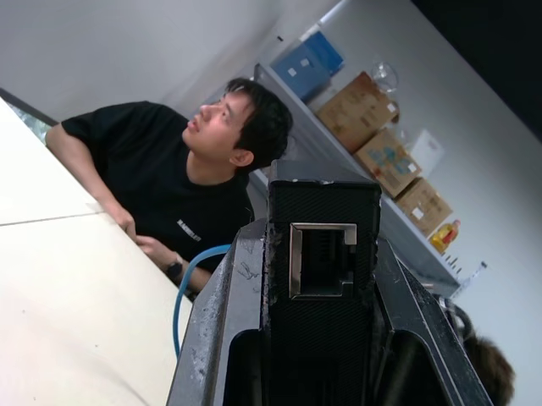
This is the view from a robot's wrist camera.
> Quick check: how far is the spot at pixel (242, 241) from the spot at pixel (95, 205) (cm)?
roughly 63.6 centimeters
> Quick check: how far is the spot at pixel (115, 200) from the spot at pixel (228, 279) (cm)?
roughly 82.9 centimeters
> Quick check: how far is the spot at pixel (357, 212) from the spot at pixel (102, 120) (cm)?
roughly 90.3 centimeters
